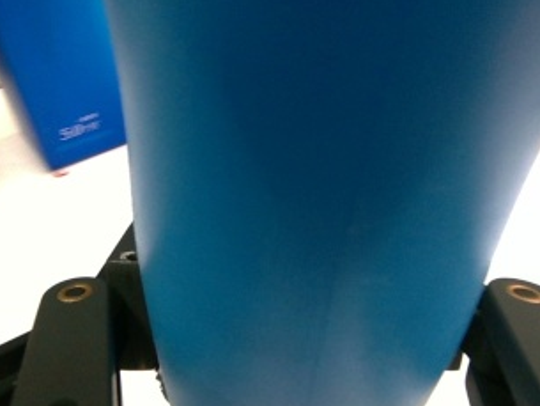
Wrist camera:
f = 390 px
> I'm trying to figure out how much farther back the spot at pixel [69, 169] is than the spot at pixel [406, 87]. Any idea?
approximately 28.0 cm
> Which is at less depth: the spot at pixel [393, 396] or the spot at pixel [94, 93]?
the spot at pixel [393, 396]
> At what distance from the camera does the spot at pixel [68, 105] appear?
approximately 29.7 cm
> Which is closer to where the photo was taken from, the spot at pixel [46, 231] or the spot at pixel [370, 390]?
the spot at pixel [370, 390]
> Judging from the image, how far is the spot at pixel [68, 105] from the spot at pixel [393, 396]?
approximately 31.4 cm
